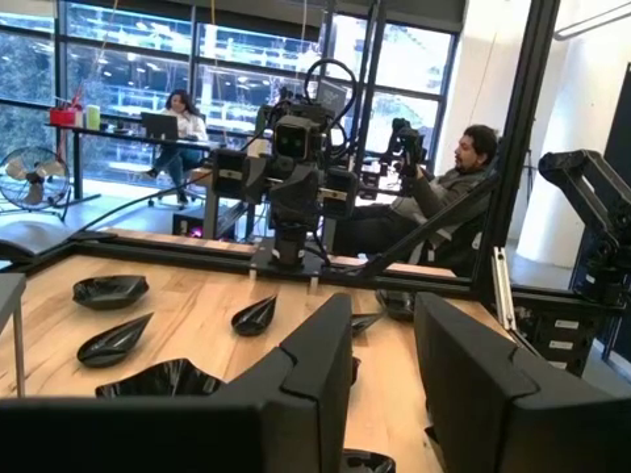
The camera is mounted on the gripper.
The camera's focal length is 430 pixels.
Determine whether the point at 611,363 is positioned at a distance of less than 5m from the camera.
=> Yes
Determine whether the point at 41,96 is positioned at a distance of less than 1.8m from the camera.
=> No
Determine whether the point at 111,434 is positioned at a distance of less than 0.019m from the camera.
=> No
